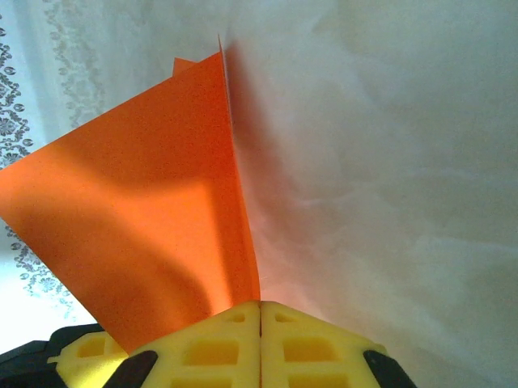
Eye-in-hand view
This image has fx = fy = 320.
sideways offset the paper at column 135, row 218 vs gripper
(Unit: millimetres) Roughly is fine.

43 millimeters left

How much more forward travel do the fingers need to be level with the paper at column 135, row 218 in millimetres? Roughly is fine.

26 millimeters

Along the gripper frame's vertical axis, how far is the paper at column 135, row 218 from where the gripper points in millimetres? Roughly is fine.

19 millimeters up

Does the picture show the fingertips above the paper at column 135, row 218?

no

